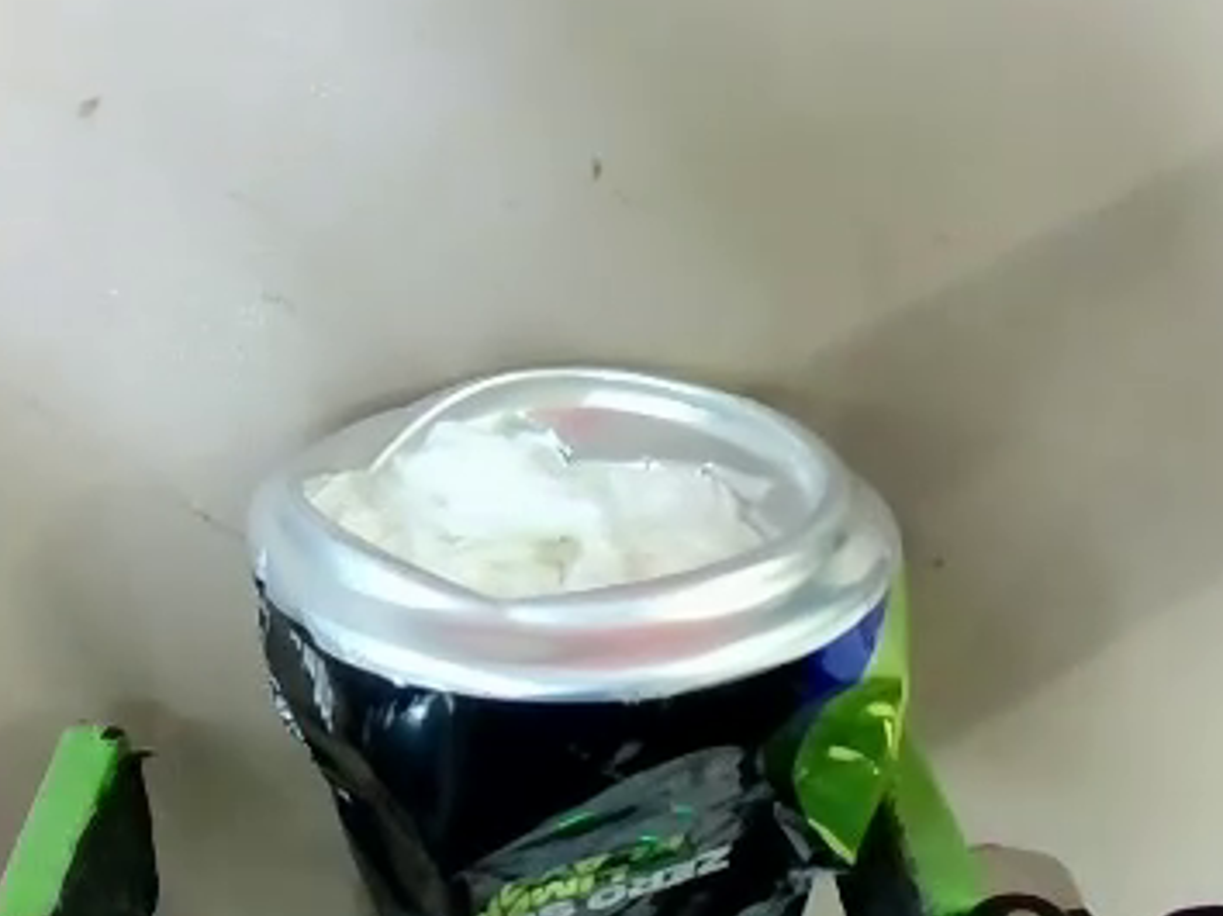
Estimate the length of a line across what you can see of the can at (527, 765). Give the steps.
Physical span ≈ 4.9 cm
Opposite edges: (319, 765), (889, 765)
Apparent span = 889 - 319 = 570 px
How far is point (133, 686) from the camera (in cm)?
15.1
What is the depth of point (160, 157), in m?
0.126
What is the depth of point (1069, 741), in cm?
15.3
